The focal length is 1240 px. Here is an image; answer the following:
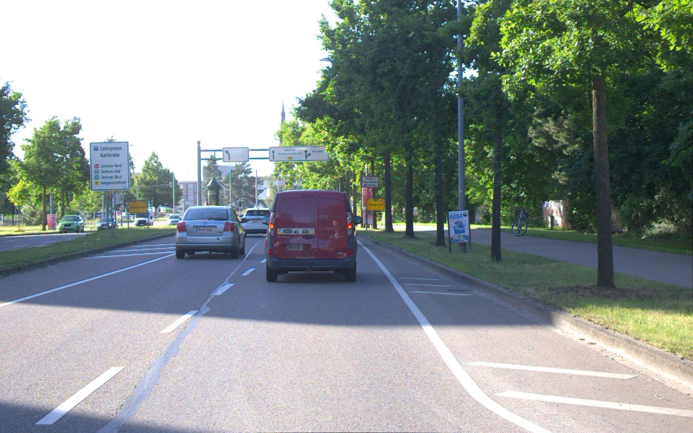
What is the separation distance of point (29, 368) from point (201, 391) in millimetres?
2055

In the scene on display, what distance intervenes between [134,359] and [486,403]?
13.0ft

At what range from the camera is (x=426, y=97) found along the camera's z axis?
3852 centimetres

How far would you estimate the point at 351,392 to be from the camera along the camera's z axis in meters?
10.1

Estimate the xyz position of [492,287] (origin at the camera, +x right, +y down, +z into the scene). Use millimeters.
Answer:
(2520, 1265, 21017)

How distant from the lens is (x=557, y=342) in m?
13.8

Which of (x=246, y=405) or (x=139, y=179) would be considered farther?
(x=139, y=179)

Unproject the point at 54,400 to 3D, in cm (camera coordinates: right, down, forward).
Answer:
(-223, 145, 955)

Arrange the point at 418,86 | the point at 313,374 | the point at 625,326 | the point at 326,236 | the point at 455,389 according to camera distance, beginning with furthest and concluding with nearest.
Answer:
the point at 418,86
the point at 326,236
the point at 625,326
the point at 313,374
the point at 455,389

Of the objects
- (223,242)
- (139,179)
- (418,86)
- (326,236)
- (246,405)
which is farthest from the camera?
(139,179)

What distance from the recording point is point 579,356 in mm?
12456

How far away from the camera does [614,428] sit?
849 cm

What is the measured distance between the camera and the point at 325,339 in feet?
46.3

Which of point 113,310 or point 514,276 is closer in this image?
point 113,310

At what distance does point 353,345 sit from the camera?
44.1ft

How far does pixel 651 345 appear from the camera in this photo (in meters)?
12.1

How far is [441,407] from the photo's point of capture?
9348 millimetres

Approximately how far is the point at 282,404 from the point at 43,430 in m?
1.92

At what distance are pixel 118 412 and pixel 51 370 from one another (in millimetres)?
2623

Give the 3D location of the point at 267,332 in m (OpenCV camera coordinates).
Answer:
(-0.91, 1.42, 14.64)

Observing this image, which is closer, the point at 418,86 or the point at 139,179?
the point at 418,86

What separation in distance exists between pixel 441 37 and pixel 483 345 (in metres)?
22.3

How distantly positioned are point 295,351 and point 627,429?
5060 millimetres
